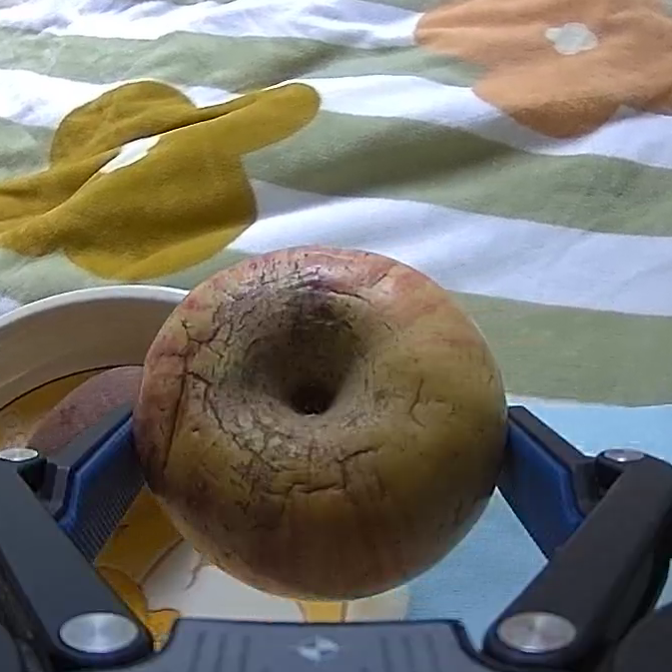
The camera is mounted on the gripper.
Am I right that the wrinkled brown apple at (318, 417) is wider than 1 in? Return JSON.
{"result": true}

